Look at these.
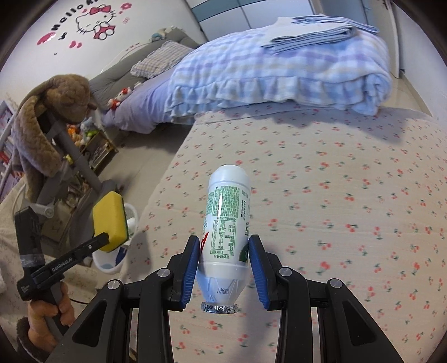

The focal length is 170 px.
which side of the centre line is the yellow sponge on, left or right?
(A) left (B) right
A

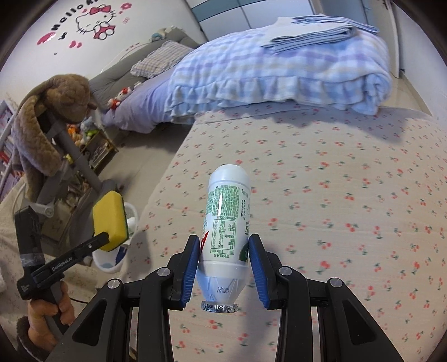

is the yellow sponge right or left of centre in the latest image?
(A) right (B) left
B

